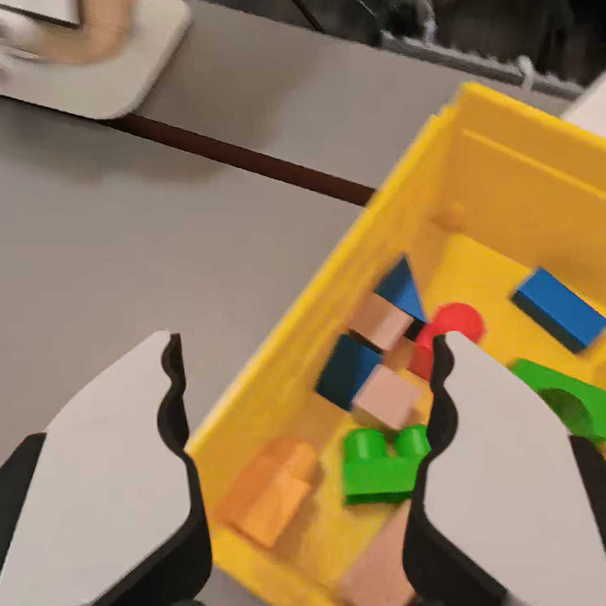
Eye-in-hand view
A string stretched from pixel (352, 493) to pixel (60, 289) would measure 248 mm.
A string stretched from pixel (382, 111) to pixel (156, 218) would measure 214 mm.
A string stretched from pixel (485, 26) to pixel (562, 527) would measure 1974 mm.
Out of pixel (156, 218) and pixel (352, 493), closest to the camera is pixel (352, 493).
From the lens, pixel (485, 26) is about 1701 mm away.
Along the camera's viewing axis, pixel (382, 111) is 426 mm out.
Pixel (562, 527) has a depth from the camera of 67 mm.
